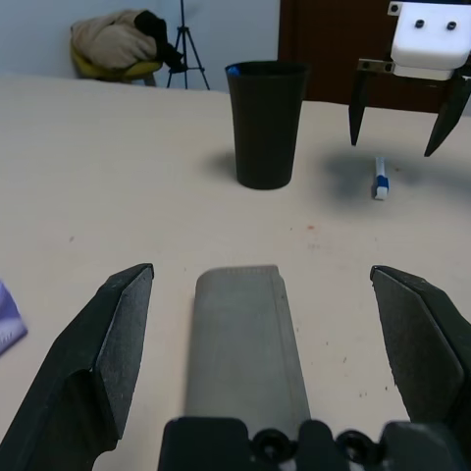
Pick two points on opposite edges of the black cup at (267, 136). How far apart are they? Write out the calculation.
True span ≈ 13.0 cm
Edge pixels: (267, 62), (267, 188)
Span in the image = 188 - 62 = 126 px
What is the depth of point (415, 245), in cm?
31.3
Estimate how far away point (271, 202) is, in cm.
37.9
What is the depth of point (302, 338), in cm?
23.6
